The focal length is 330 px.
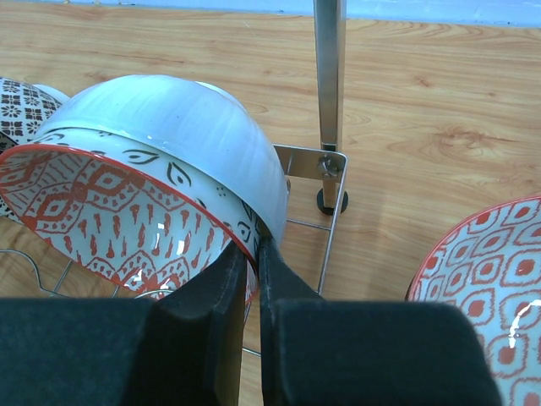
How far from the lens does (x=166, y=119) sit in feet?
0.365

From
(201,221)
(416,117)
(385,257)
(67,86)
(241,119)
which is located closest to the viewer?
(241,119)

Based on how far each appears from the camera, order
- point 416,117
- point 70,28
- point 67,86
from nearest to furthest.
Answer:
1. point 416,117
2. point 67,86
3. point 70,28

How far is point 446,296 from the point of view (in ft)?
0.526

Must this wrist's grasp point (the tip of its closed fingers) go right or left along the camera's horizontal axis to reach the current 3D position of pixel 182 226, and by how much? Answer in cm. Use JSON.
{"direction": "left", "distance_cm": 4.1}

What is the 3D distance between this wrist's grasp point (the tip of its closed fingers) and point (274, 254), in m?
0.031

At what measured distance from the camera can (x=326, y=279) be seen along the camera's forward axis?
227 millimetres

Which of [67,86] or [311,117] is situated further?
[67,86]

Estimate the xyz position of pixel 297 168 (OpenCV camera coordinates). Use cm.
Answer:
(1.9, -2.1, 21.1)

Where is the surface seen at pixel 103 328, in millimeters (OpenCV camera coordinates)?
(-16, 13, 32)

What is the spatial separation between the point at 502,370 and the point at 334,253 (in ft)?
0.365

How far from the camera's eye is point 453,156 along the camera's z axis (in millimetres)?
258

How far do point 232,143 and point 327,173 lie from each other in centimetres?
9.5

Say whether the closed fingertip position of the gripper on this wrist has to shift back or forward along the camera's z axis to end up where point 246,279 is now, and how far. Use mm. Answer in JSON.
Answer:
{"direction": "back", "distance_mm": 28}

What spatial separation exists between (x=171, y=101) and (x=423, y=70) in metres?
0.278

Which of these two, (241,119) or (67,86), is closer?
(241,119)

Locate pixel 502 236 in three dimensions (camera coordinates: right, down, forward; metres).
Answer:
(0.109, 0.017, 0.152)

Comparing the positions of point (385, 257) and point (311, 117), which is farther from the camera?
point (311, 117)

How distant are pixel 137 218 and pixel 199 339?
5.85 inches

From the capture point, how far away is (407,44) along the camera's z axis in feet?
1.078

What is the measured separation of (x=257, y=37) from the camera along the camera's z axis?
37.0cm

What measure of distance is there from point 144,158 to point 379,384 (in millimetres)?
92

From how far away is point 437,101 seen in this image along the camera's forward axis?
0.288 metres

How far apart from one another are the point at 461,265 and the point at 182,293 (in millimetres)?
137

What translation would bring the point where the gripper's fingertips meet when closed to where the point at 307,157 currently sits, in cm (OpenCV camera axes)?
(3.0, -4.6, 5.2)

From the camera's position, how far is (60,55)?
0.413 metres

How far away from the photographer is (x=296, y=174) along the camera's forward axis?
216mm
